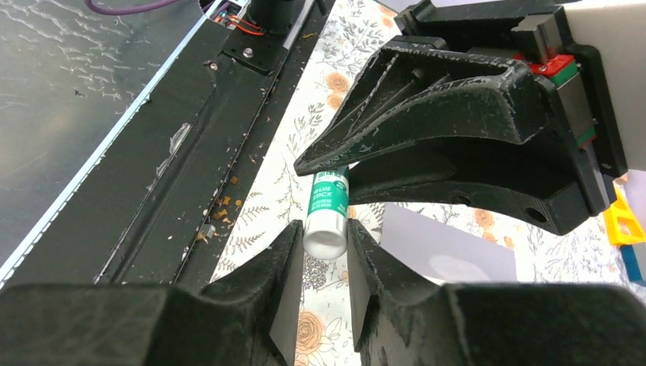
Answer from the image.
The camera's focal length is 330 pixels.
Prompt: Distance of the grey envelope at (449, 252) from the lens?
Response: 44.9 centimetres

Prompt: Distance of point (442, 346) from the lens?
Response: 3.7 centimetres

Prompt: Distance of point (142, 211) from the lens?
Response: 33.1 centimetres

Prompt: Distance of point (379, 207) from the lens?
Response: 44.0 centimetres

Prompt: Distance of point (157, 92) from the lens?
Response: 39.1 centimetres

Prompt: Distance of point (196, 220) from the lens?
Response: 34.8 centimetres

